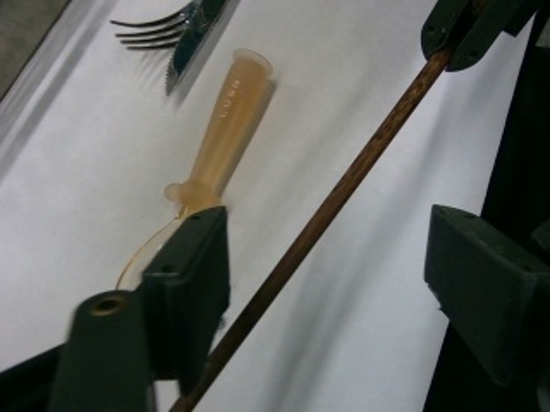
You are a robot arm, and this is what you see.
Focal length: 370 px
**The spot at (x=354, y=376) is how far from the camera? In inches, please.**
5.8 in

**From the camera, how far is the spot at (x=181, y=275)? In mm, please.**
68 mm

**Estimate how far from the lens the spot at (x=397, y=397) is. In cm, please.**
14.2 cm

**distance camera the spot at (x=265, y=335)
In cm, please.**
15.6 cm

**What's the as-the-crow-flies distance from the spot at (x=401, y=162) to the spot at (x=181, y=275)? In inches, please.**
5.2 in

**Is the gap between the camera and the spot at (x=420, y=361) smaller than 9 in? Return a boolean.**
true

